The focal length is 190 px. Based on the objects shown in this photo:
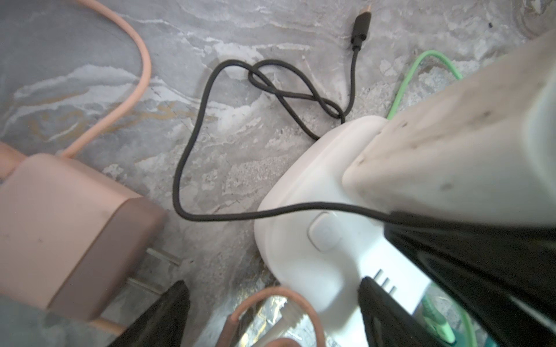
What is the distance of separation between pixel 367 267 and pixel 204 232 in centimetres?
8.6

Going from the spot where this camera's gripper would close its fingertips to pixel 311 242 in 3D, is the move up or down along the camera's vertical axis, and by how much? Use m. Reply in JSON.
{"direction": "up", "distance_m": 0.023}

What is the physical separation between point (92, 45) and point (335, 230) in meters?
0.141

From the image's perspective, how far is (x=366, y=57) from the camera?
0.143m

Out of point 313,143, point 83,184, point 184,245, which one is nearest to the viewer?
point 83,184

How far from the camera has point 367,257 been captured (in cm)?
9.8

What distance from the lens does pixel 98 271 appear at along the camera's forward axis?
69mm

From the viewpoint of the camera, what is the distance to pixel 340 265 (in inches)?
3.68

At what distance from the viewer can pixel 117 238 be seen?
0.071 metres

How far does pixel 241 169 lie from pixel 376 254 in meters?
0.083

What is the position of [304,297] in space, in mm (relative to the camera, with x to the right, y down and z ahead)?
(14, 51, 88)

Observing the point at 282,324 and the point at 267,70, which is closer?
the point at 282,324

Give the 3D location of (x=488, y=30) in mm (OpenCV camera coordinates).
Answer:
(211, -134, 191)

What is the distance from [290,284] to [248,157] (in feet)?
0.213

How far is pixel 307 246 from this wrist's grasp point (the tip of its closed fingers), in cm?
2.7

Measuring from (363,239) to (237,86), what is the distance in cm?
10.3

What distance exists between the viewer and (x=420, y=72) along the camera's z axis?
160mm

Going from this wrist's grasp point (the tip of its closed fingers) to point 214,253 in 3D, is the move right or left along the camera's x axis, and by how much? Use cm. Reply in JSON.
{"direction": "left", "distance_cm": 3.1}

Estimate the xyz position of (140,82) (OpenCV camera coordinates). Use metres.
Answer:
(-0.063, -0.042, 0.092)

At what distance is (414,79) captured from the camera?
158 millimetres

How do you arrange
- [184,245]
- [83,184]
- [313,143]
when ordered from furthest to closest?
[313,143], [184,245], [83,184]

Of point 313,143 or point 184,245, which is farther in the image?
point 313,143

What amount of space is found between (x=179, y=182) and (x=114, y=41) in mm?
71

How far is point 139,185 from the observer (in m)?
0.096

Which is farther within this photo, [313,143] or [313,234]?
[313,143]

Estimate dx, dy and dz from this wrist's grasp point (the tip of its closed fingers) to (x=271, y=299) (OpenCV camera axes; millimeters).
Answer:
(0, 16, 19)

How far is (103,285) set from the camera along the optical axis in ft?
0.229
